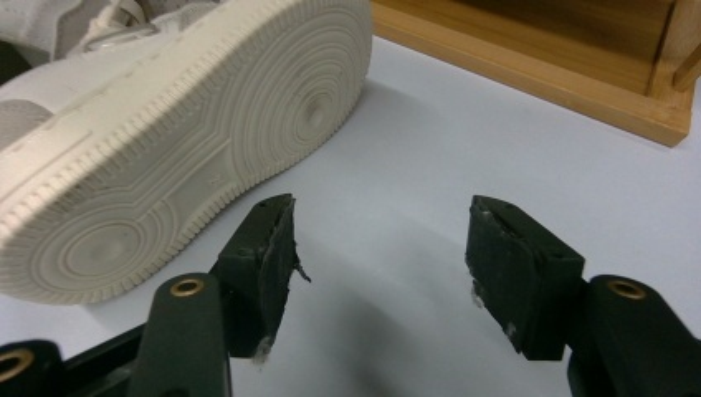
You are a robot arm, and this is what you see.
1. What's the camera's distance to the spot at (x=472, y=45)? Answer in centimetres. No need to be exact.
22 cm.
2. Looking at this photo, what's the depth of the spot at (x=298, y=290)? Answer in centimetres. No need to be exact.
14 cm.
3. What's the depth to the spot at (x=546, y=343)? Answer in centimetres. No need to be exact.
7 cm.
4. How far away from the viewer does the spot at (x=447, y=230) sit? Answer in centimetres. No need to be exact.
15 cm.
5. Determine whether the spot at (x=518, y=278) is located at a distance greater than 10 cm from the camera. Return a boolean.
False
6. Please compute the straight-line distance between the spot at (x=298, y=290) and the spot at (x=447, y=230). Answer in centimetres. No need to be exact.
7 cm.
